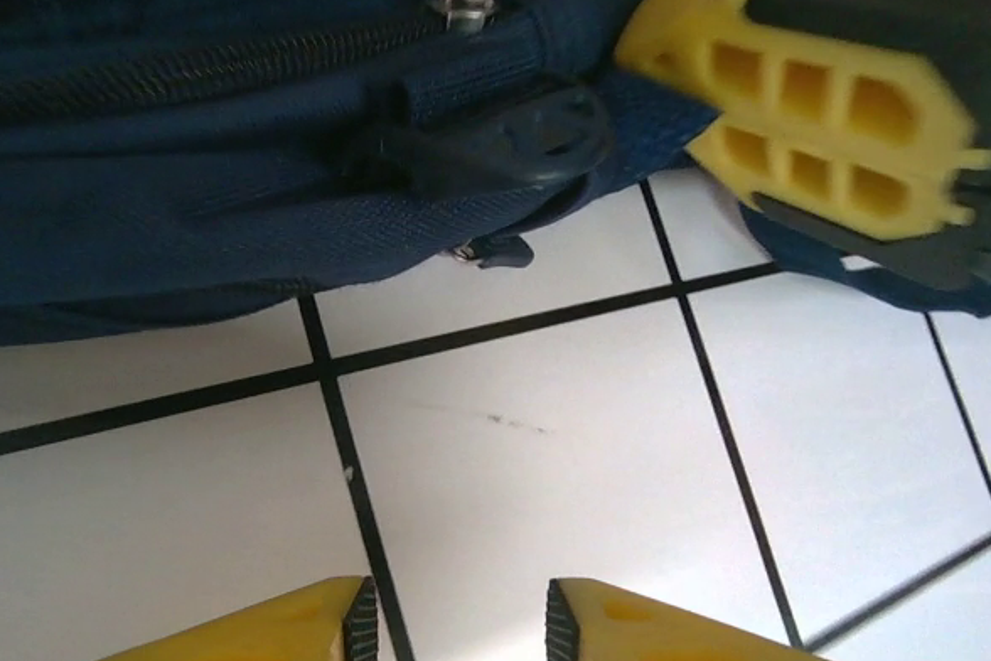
Question: How much should the hand move in the plane perpendicular to the gripper's axis to point right at the black buckle at column 540, row 139 in centimetres? Round it.
Answer: 1 to the right and 6 up

Question: Robot self-check: advance 1.5 cm in gripper direction; still short of the black buckle at column 540, row 139?
Answer: yes

